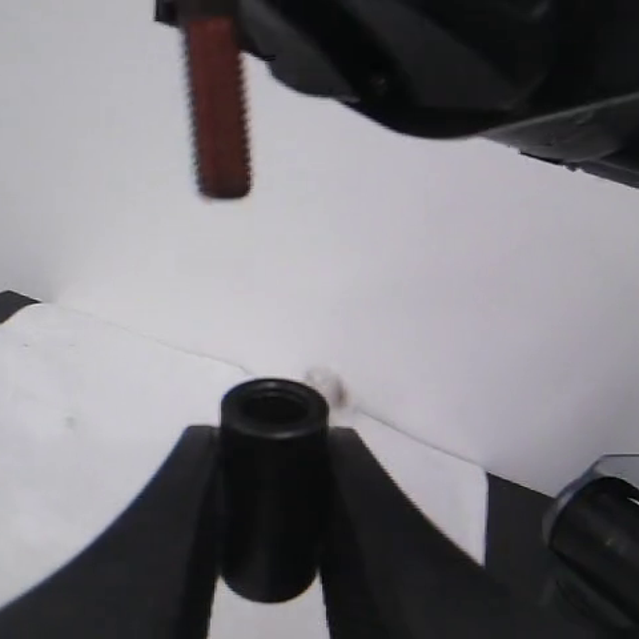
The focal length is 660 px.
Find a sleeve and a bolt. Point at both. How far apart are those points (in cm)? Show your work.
Sleeve: pixel (276, 511), depth: about 10.2 cm
Bolt: pixel (216, 112), depth: about 9.8 cm
Difference in the image plane: about 6.2 cm
Depth difference = 10.2 - 9.8 = 0.4 cm
Distance = sqrt(difference in the image plane^2 + depth difference^2) = sqrt(6.2^2 + 0.4^2) = 6.2 cm
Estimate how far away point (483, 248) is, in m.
0.66
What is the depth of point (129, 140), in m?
0.75
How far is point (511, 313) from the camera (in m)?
0.68
